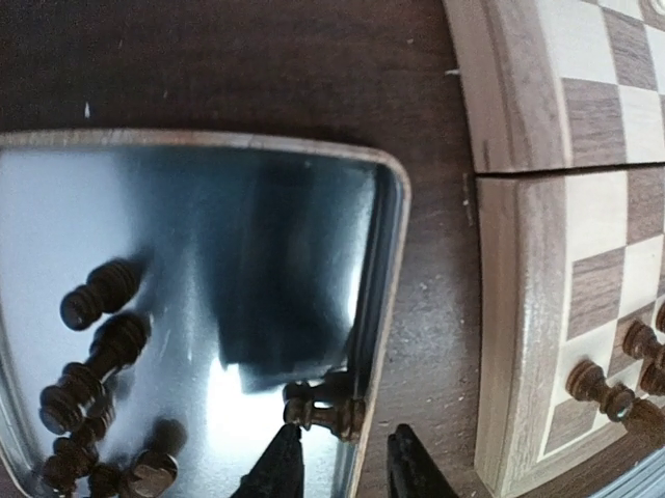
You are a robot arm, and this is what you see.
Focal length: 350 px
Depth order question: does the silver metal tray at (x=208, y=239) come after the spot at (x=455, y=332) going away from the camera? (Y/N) N
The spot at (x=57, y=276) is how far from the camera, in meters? 0.095 meters
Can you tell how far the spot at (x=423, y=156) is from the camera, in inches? 4.2 inches
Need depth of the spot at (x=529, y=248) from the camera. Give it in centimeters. 9.2 centimeters
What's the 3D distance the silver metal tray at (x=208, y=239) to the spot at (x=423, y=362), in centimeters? 8.7 centimeters
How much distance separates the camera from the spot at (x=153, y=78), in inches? 3.5 inches
